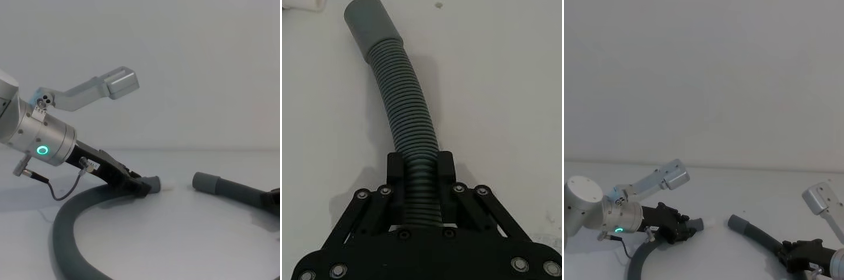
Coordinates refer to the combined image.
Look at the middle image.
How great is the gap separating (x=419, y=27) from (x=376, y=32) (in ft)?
0.14

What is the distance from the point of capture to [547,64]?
208 millimetres

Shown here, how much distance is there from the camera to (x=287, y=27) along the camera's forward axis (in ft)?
0.69

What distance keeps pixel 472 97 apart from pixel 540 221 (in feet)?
0.27

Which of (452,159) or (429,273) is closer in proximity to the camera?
(429,273)

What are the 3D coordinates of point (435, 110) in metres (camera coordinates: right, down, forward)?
(0.008, -0.019, 0.196)

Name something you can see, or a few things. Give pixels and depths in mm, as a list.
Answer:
- hollow cuff (367, 21): 185 mm

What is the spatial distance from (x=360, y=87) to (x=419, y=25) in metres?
0.06

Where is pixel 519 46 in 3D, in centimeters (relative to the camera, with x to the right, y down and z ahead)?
(6.5, -6.3, 21.2)

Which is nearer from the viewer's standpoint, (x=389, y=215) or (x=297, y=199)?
(x=389, y=215)

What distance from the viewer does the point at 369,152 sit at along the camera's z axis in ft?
0.61

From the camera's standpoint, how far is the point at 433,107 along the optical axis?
196 mm

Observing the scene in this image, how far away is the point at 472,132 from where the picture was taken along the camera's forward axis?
0.629ft

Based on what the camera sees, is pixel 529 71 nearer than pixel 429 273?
No

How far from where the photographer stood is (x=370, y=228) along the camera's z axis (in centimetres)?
13.4

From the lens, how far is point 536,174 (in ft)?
0.60

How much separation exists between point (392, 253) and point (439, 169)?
0.06 metres

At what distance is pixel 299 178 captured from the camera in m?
0.18
